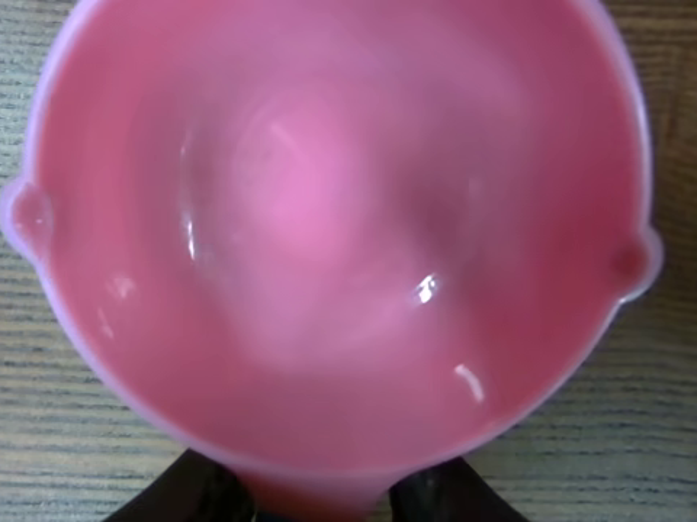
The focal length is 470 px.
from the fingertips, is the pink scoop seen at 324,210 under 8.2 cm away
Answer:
Yes
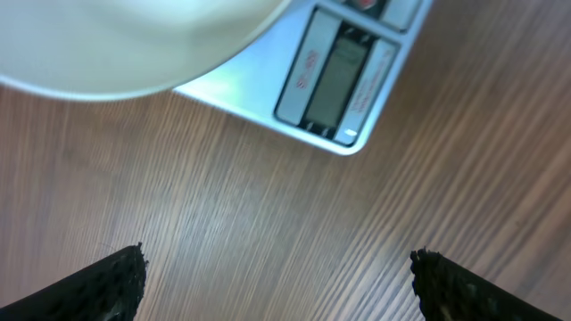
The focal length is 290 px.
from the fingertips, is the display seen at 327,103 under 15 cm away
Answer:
Yes
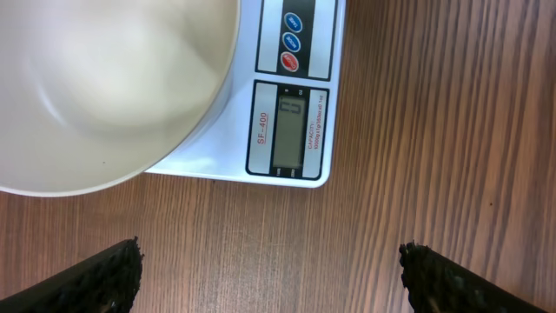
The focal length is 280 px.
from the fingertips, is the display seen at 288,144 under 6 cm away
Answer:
No
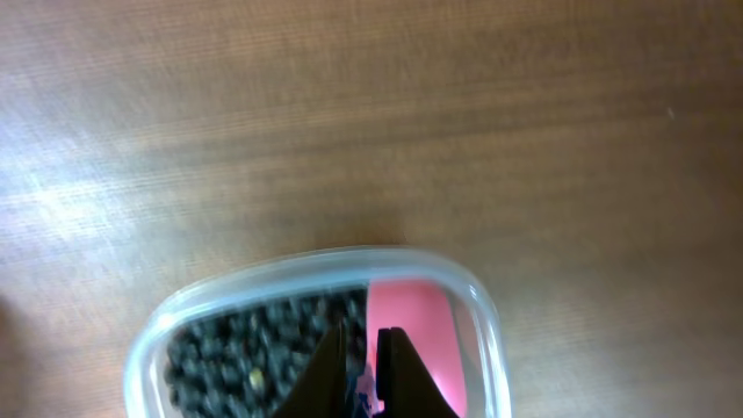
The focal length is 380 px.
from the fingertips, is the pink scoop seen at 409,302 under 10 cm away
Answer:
Yes
